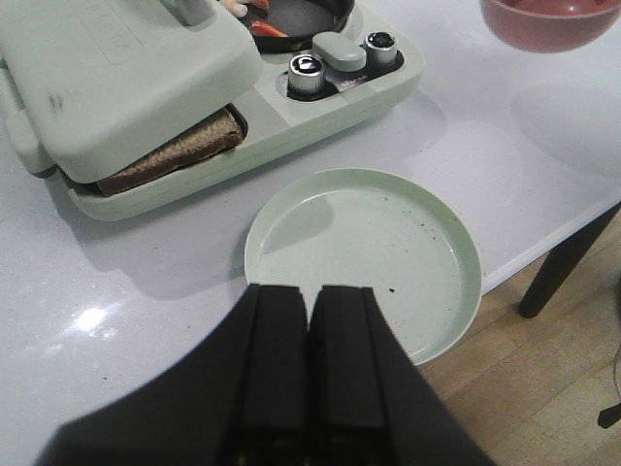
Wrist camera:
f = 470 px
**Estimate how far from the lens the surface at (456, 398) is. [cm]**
109.6 cm or so.

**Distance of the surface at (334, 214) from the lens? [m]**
Its depth is about 0.411 m.

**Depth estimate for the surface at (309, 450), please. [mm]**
Somewhere near 72 mm.

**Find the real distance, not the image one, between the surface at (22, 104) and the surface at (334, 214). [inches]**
approx 10.2 in

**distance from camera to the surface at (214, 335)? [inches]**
About 3.5 in.

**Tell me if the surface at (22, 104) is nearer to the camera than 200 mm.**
No.

